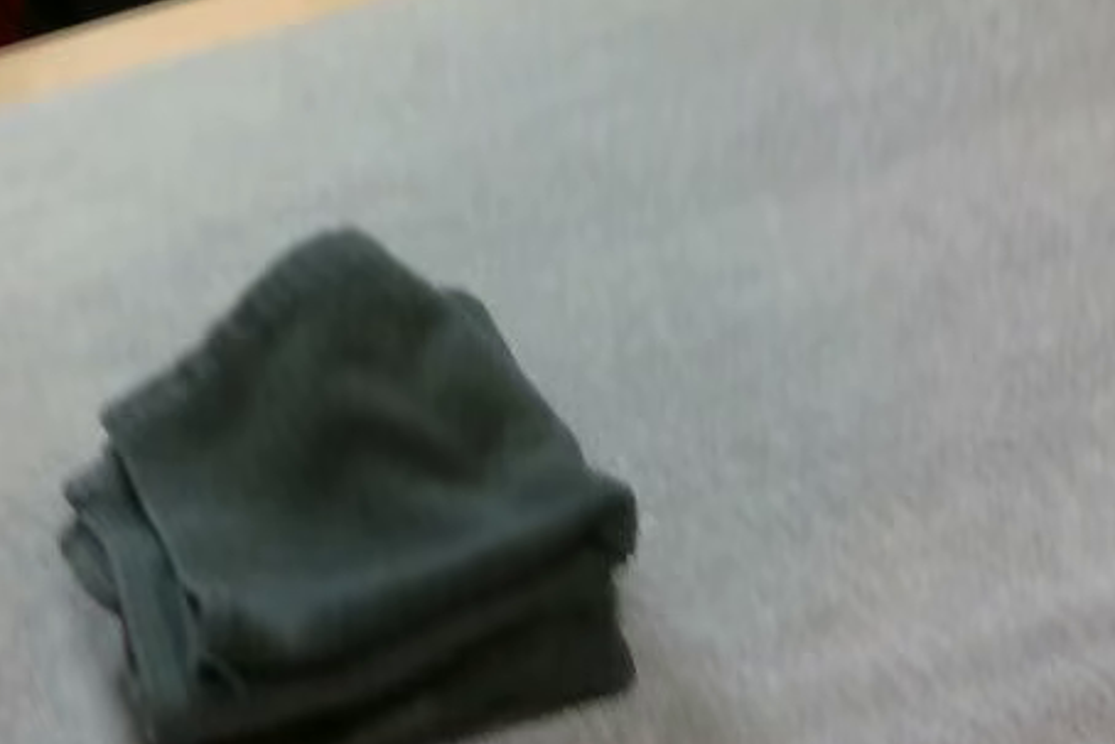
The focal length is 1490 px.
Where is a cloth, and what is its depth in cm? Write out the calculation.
Pixel: (352, 543)
Edges: (249, 293), (441, 740)
Span in the image = √((441 - 249)² + (740 - 293)²) = 486 px
Real span ≈ 15.9 cm
Depth = focal length · real span / span in the image = 1490 · 15.9 / 486 = 48.7 cm
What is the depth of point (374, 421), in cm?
47.1
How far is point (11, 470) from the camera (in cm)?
56.7
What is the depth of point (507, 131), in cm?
66.7
